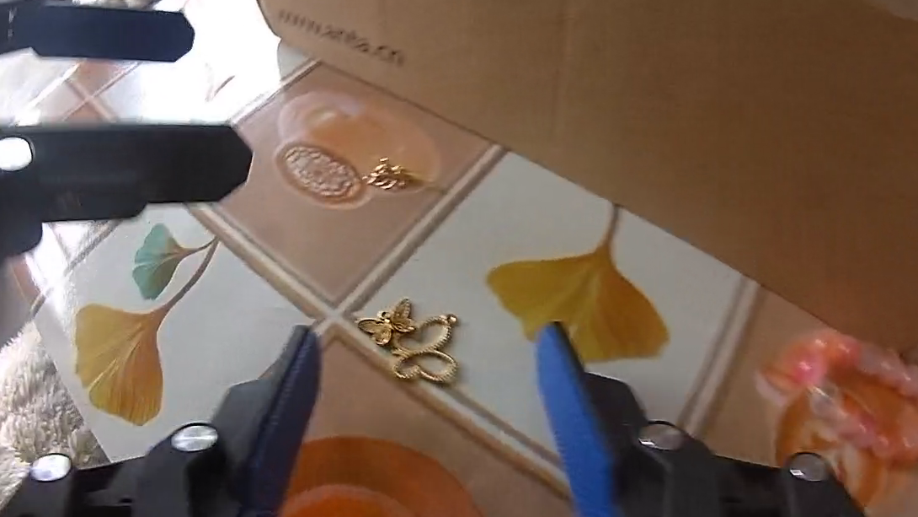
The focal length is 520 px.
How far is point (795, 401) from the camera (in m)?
0.143
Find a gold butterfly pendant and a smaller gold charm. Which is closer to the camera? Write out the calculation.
Gold butterfly pendant: at (416, 345), depth ≈ 17.5 cm
Smaller gold charm: at (391, 174), depth ≈ 22.3 cm
Depths: 17.5 < 22.3
Closer to the camera: gold butterfly pendant
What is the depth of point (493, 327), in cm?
17.6
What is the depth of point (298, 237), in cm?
20.7
